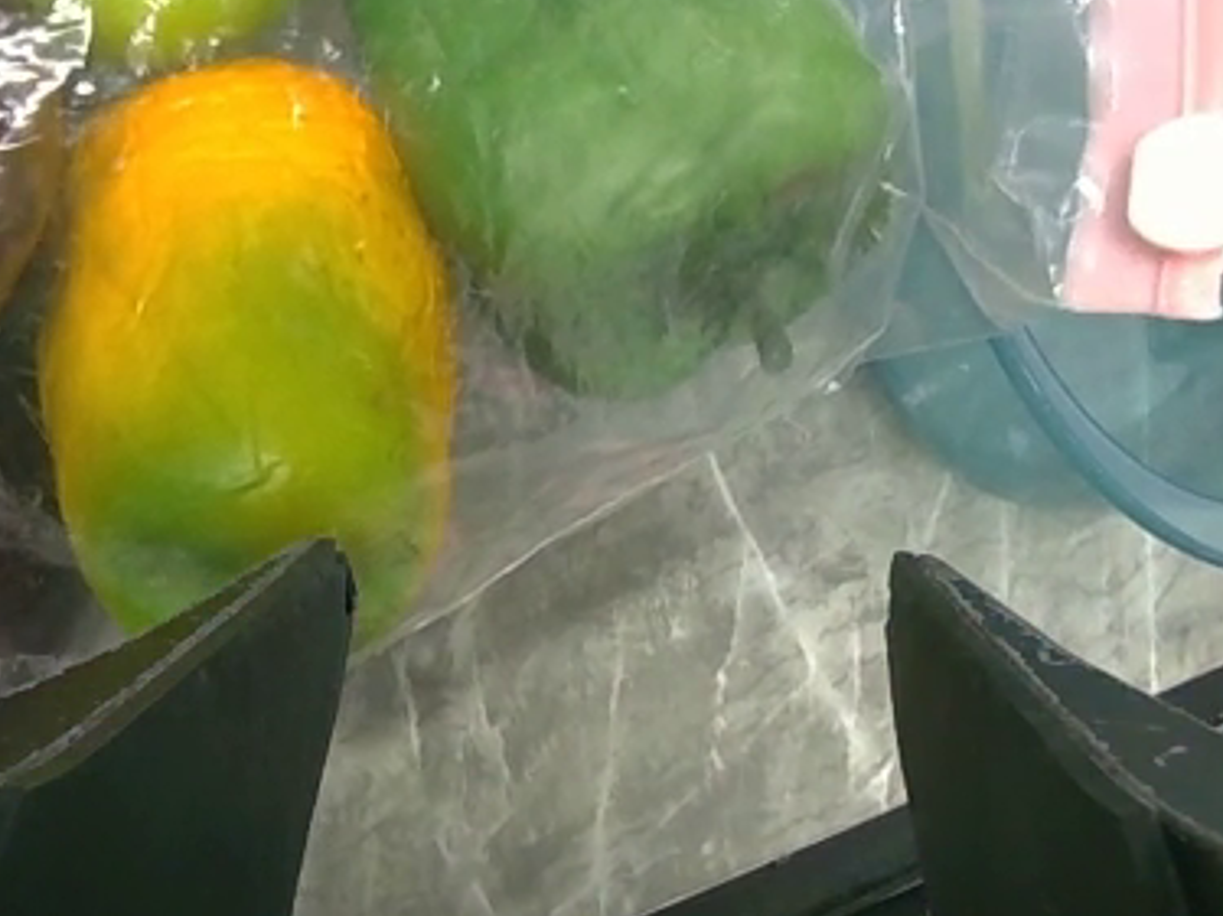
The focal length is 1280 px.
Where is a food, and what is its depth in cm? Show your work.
Pixel: (249, 353)
Opposite edges: (47, 337), (451, 354)
Size in the image = √((451 - 47)² + (354 - 337)²) = 404 px
True size ≈ 4.8 cm
Depth = focal length × true size / size in the image = 1280 × 4.8 / 404 = 15.2 cm
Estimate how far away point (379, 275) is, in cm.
16.0
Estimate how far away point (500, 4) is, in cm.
17.8
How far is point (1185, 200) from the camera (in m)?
0.15
